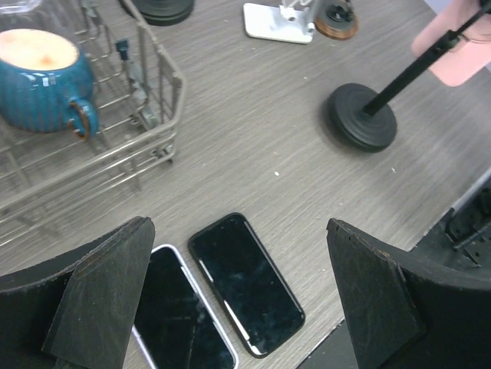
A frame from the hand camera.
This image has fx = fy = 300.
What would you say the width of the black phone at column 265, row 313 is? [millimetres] 73 millimetres
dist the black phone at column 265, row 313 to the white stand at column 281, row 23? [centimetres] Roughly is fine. 43 centimetres
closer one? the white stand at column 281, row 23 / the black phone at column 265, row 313 the black phone
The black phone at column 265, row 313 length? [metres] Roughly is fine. 0.15 metres
